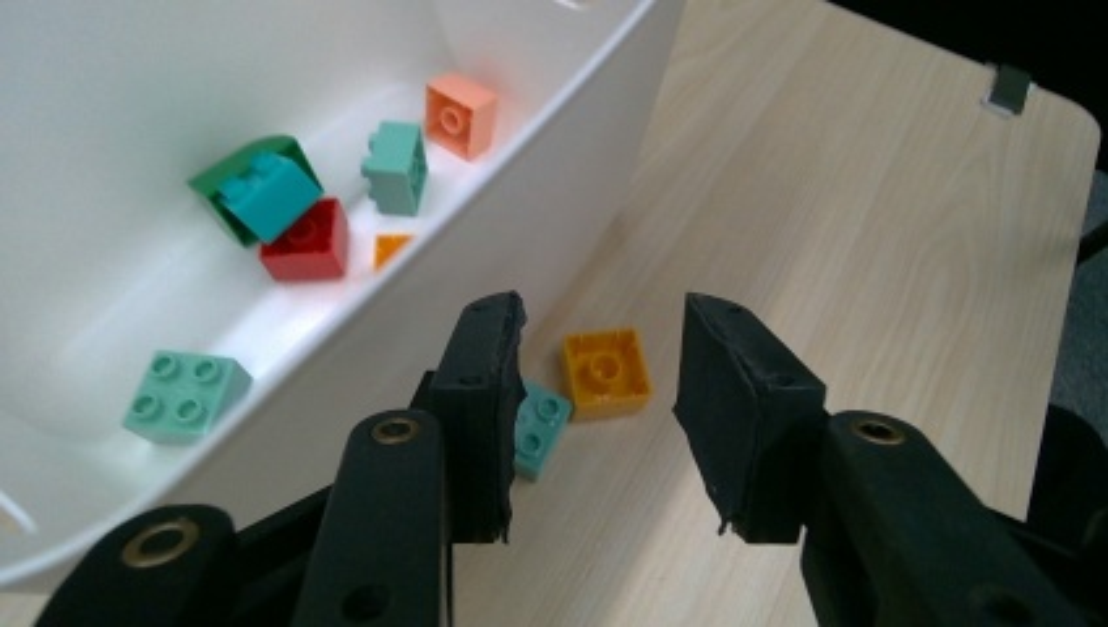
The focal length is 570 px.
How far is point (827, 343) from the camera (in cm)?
27.2
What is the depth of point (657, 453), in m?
0.240
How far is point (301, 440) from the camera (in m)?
0.111
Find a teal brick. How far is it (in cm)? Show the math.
Position in the image: (539, 424)
Edge pixels: (531, 480), (549, 390)
Size in the image = sqrt((549 - 531)^2 + (480 - 390)^2) = 92 px
Physical size: about 3.5 cm
Depth = focal length * physical size / size in the image = 570 * 3.5 / 92 = 21.7 cm
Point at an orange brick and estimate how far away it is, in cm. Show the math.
Position in the image: (607, 369)
Edge pixels: (598, 330), (610, 415)
Size in the image = sqrt((610 - 598)^2 + (415 - 330)^2) = 86 px
Physical size: about 3.6 cm
Depth = focal length * physical size / size in the image = 570 * 3.6 / 86 = 23.9 cm
